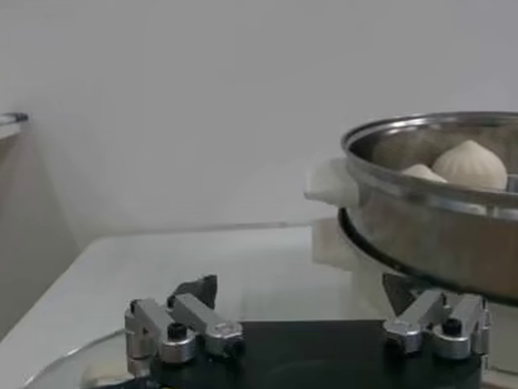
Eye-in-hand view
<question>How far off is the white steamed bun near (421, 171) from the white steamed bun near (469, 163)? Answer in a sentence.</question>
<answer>I'd say 8.7 centimeters.</answer>
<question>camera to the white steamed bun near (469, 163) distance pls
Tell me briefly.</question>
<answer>Close to 42.1 centimeters.</answer>
